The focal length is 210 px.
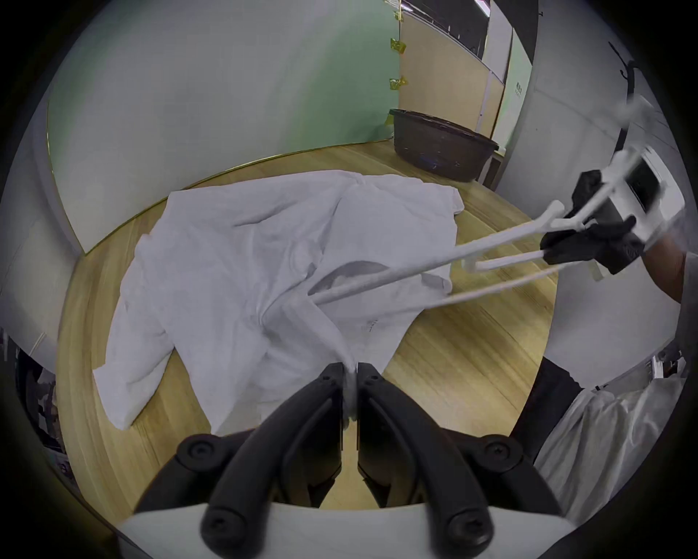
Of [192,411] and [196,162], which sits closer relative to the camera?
[192,411]

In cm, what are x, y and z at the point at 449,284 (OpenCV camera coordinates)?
(12.3, 0.5, 23.5)

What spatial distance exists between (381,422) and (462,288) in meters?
0.235

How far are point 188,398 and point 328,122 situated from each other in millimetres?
731

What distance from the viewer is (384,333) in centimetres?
19.8

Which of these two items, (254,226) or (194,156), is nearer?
(254,226)

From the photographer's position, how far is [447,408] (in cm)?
15.7

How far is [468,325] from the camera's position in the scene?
0.215m

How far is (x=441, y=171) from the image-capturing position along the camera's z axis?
1.667ft

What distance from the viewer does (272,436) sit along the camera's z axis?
0.168ft

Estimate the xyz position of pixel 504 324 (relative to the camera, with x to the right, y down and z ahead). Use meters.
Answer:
(0.204, 0.058, 0.218)

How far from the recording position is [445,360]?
18.9 centimetres

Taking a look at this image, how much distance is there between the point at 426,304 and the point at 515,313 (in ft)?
0.493

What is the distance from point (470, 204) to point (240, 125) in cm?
61.4

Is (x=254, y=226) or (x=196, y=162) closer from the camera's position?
(x=254, y=226)

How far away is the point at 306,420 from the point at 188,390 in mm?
169

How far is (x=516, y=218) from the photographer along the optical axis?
1.440 ft

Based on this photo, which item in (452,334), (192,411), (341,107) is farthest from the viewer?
(341,107)

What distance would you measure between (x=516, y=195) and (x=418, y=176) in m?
0.589

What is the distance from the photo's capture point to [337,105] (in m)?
0.505

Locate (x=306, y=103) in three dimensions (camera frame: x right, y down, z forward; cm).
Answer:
(-12.4, -51.1, 44.9)

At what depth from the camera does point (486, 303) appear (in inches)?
9.37

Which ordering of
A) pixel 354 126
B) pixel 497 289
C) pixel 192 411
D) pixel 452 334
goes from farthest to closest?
1. pixel 354 126
2. pixel 497 289
3. pixel 452 334
4. pixel 192 411
